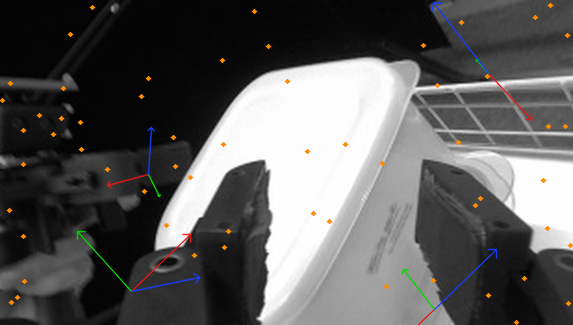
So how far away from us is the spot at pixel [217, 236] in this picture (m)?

0.072 m

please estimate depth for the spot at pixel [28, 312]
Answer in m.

0.275 m

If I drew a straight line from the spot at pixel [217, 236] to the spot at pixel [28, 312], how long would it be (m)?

0.272 m

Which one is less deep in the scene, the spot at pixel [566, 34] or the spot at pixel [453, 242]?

The spot at pixel [453, 242]

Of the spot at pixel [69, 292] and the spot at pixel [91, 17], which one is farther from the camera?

The spot at pixel [91, 17]

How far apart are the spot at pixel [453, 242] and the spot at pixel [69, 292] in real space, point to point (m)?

0.274 m

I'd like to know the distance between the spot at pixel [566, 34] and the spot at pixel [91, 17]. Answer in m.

1.409 m

